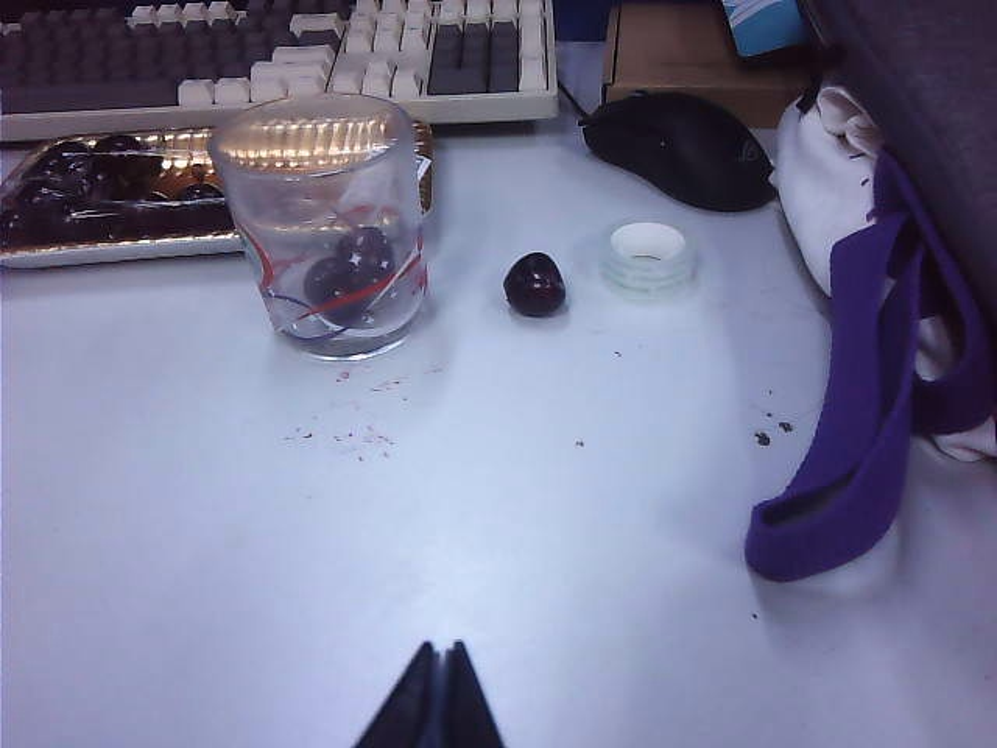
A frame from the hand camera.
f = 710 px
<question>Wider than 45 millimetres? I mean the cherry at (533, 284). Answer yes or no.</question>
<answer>no</answer>
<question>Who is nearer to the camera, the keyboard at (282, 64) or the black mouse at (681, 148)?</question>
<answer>the black mouse</answer>
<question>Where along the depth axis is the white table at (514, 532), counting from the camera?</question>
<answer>244 millimetres</answer>
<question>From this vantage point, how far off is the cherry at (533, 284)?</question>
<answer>321 millimetres</answer>
